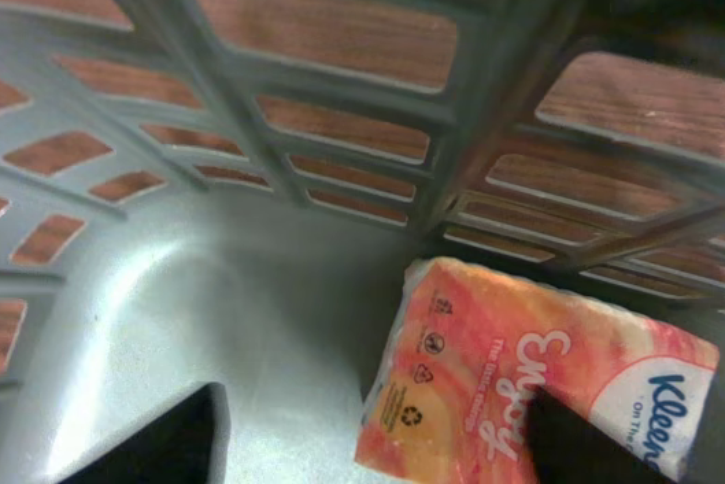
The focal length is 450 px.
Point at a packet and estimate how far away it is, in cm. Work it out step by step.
Location: (495, 335)
Edge pixels: (384, 356), (689, 445)
Span in pixels = √((689 − 384)² + (445 − 356)²) = 318 px
Physical span ≈ 7.5 cm
Distance = focal length × physical span ÷ span in pixels = 450 × 7.5 ÷ 318 = 10.6 cm
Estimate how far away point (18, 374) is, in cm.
12.7
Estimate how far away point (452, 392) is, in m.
0.105
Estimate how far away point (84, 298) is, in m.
0.132
